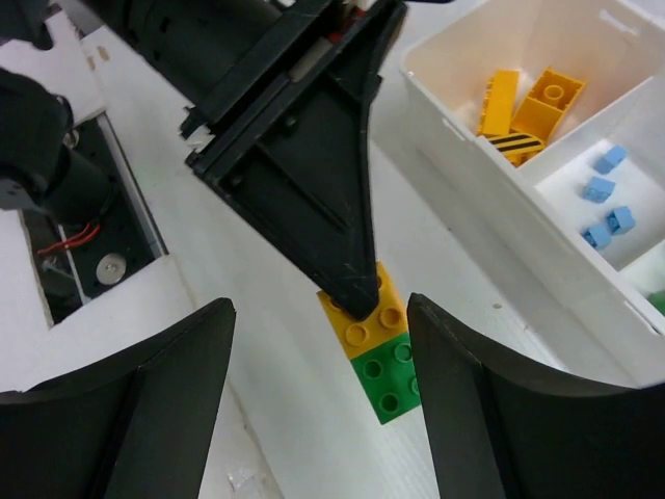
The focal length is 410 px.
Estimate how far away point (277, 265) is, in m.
0.350
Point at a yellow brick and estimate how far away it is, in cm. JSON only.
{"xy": [387, 322], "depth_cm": 16.8}
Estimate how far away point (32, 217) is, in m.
0.423
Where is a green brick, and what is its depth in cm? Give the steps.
Position in the image: (384, 369)
Endpoints: (378, 346), (410, 409)
Apparent span = √((410 - 378)² + (409 - 346)²) = 71 px
Real span ≈ 3.0 cm
Depth = focal length × real span / apparent span = 410 × 3.0 / 71 = 17.3 cm
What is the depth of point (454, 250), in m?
0.325
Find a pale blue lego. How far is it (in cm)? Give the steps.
Position in the image: (619, 218)
Endpoints: (614, 209), (626, 232)
Apparent span = √((626 - 614)² + (232 - 209)²) = 26 px
Real span ≈ 1.8 cm
Depth = focal length × real span / apparent span = 410 × 1.8 / 26 = 28.4 cm
